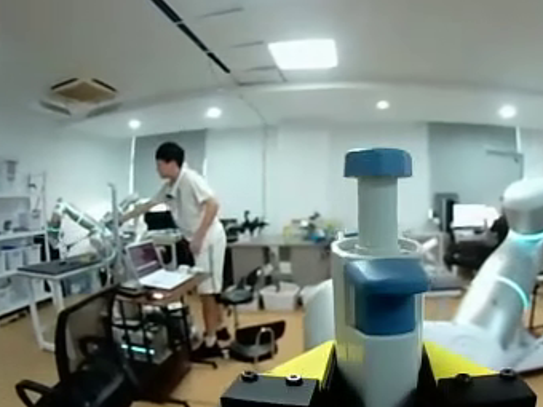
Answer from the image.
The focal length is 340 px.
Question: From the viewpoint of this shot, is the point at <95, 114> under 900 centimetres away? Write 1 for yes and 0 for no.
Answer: 1

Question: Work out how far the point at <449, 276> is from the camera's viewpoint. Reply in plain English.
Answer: Seen from the camera, the point at <449, 276> lies at a depth of 180 centimetres.

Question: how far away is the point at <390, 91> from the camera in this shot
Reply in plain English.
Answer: In this image, the depth of the point at <390, 91> is roughly 374 centimetres.

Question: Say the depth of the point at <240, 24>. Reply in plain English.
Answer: Seen from the camera, the point at <240, 24> lies at a depth of 248 centimetres.

